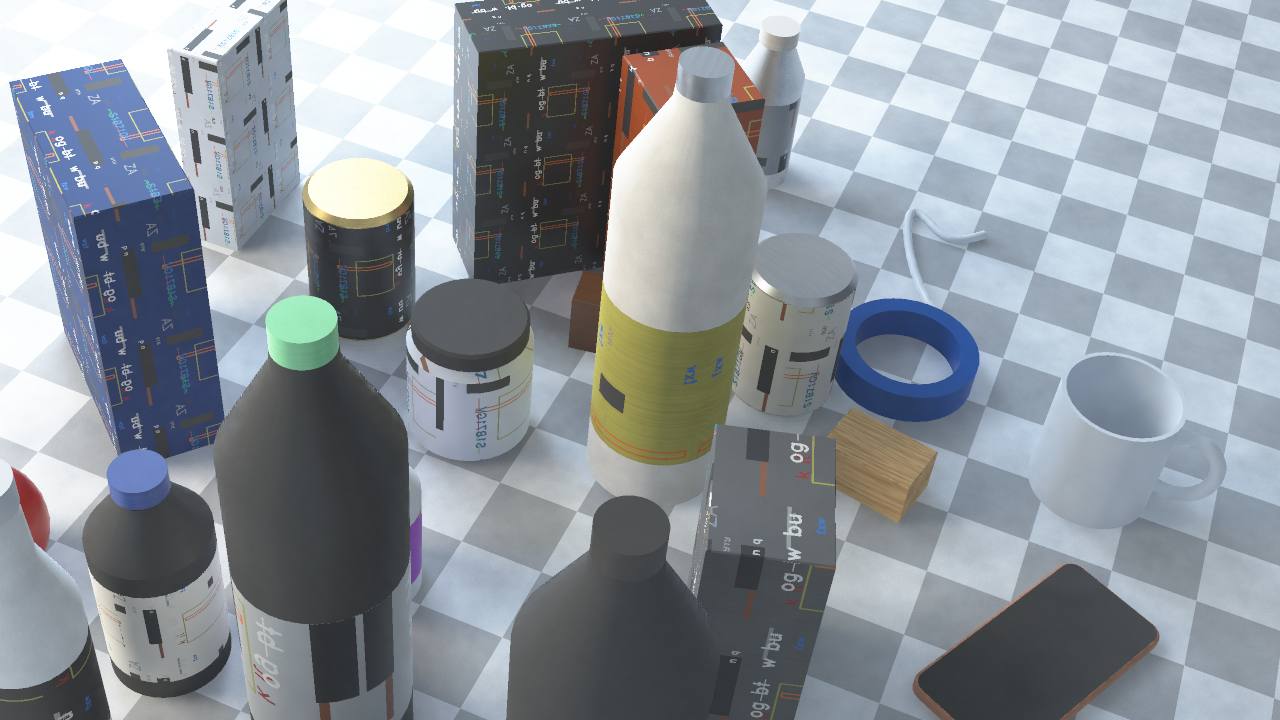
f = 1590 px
When the spot at pixel (1046,31) and the bottle near (317,529) are compared by distance to the camera, the closer is the bottle near (317,529).
The distance between the lens and the spot at pixel (405,225) is 41.8 in.
From where the picture was taken, the spot at pixel (253,661) is about 31.2 in away.
